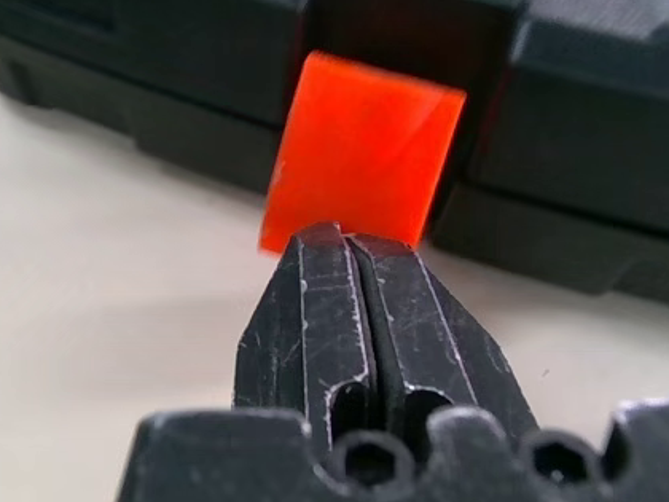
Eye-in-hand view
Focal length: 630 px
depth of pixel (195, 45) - 12.3 centimetres
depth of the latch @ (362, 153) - 9.9 centimetres
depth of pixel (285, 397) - 6.2 centimetres
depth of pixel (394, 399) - 6.2 centimetres
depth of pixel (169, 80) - 13.2 centimetres
